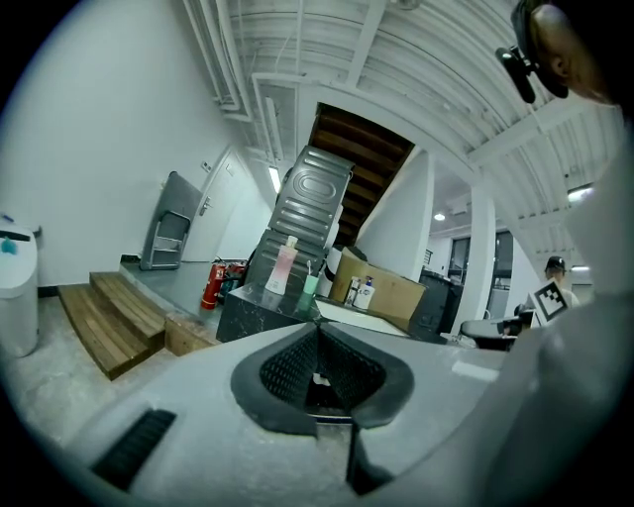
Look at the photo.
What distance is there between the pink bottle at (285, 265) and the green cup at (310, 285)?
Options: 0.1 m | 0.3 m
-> 0.3 m
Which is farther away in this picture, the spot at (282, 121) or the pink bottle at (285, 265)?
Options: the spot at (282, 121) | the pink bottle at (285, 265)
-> the spot at (282, 121)
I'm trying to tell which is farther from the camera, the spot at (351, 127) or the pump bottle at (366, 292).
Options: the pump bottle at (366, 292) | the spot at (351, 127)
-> the spot at (351, 127)
